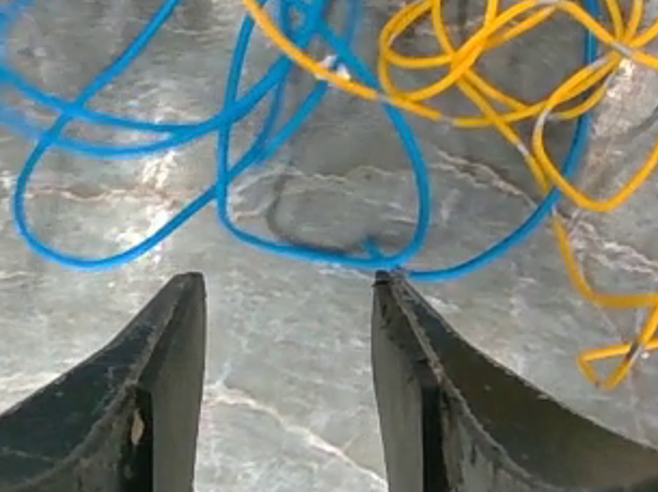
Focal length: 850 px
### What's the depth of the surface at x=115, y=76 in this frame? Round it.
around 0.17 m

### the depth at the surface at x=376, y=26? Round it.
around 0.16 m

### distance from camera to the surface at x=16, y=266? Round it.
around 0.19 m

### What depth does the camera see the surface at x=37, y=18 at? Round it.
around 0.17 m

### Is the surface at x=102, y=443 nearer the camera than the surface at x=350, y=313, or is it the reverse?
the surface at x=102, y=443

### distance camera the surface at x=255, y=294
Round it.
around 0.18 m

